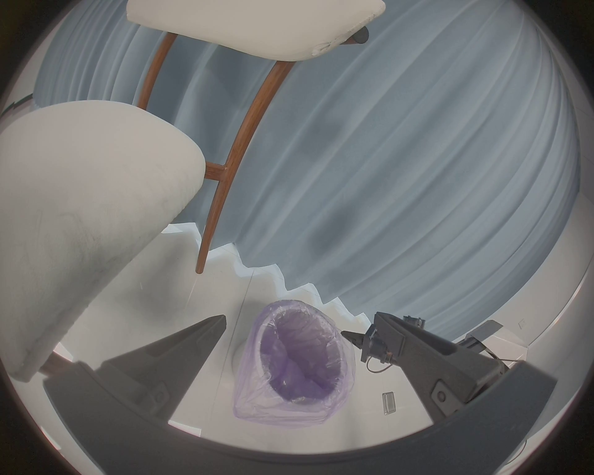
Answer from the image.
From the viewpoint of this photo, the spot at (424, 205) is 45.3 centimeters away.
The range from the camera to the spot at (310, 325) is 38.9 centimeters.
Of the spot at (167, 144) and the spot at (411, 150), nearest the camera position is the spot at (167, 144).
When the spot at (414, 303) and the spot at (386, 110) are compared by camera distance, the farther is the spot at (414, 303).
